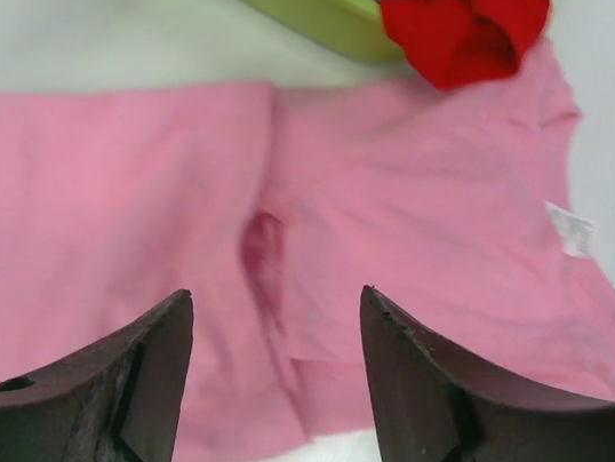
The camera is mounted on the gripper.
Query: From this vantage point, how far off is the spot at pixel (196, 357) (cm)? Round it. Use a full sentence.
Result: The spot at pixel (196, 357) is at a depth of 26 centimeters.
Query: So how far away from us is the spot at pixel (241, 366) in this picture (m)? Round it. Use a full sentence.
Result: The distance from the camera to the spot at pixel (241, 366) is 0.26 meters.
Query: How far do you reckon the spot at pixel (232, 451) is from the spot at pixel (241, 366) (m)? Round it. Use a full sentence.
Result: The Euclidean distance from the spot at pixel (232, 451) to the spot at pixel (241, 366) measures 0.05 meters.
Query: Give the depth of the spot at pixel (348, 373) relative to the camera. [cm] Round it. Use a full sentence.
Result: The depth of the spot at pixel (348, 373) is 27 centimeters.
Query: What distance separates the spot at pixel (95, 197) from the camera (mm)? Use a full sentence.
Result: The distance between the lens and the spot at pixel (95, 197) is 279 millimeters.
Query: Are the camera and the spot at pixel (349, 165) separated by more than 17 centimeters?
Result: yes
